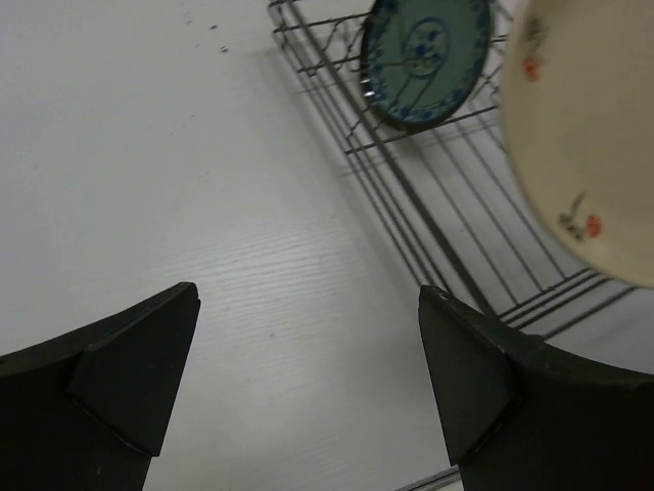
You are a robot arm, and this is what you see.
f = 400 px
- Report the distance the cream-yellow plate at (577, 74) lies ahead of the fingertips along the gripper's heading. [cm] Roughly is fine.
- The axial distance from the jaws to the cream-yellow plate at (577, 74) is 8 cm.
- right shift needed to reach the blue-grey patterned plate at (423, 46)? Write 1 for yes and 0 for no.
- 1
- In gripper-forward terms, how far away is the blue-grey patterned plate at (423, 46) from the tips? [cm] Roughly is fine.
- Ignoring sideways offset, the blue-grey patterned plate at (423, 46) is ahead of the fingertips along the gripper's pointing direction by 31 cm.
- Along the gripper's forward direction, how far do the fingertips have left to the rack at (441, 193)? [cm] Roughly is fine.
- Depth-wise, along the approach, the rack at (441, 193) lies in front of the fingers by 22 cm.
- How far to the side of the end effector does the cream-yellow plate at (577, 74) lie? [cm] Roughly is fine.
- The side-to-side move that centers the gripper on the cream-yellow plate at (577, 74) is 11 cm right.
